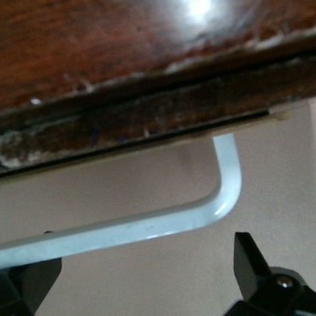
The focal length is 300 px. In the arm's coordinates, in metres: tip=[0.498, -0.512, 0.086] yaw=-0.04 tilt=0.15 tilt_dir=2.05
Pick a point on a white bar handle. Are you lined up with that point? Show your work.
White bar handle: at (148, 225)
Going straight down, the gripper lands at: (162, 211)
Error right in the picture ≈ 0.009 m (measured in the arm's xy plane; from this camera angle, the point appears left of the landing spot)
Error up in the picture ≈ 0.028 m (measured in the arm's xy plane; from this camera angle, the point appears below the landing spot)
Picture right, in the arm's axes = (cos(yaw), sin(yaw)) = (cos(-0.04), sin(-0.04)) = (0.999, -0.040)
Picture up, in the arm's axes = (-sin(yaw), cos(yaw)) = (0.040, 0.999)
Move = error right * picture right + error up * picture up = 0.009 * (0.999, -0.040) + 0.028 * (0.040, 0.999) = (0.010, 0.028) m
Target = tip + move = (0.498, -0.512) + (0.010, 0.028) = (0.508, -0.484) m
Distance to move = sqrt(0.010^2 + 0.028^2) = 0.030 m
Lined up (within 0.02 m)? 0.030 >= 0.02, so no
